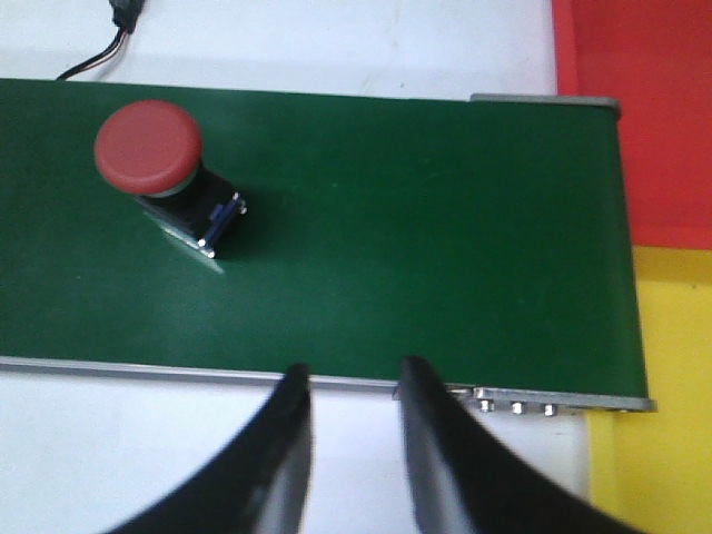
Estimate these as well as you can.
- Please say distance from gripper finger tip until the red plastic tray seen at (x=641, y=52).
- 35.7 cm from the fingertips.
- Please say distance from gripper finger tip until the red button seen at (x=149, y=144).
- 12.6 cm from the fingertips.
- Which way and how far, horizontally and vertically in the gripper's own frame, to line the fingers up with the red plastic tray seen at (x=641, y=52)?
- It's 19.3 cm right and 6.9 cm up.
